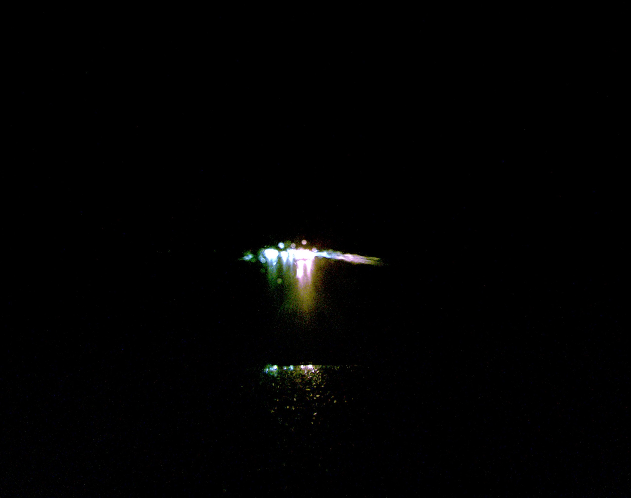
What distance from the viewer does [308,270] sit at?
17123 millimetres

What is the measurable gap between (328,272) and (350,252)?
81.6 ft

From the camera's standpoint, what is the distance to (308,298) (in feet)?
25.3

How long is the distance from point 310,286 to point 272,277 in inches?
164

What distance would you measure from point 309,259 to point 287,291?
2506 centimetres

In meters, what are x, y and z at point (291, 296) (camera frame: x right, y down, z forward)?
(-0.91, 1.63, 8.11)

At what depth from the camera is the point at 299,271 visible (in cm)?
1658

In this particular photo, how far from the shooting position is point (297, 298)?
767cm

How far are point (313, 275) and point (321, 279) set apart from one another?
134cm

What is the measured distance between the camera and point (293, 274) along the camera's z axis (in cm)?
1524

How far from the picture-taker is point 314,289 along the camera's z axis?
9.21 metres

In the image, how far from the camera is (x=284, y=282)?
37.4 feet

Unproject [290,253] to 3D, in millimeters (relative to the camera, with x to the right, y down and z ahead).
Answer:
(-6691, 495, 55323)

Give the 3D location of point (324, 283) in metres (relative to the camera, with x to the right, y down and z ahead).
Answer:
(0.40, 1.56, 10.90)

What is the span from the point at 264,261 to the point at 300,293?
26.6 metres

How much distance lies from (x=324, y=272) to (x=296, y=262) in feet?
35.2

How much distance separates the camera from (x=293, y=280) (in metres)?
12.3

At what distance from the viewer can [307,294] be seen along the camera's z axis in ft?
27.0
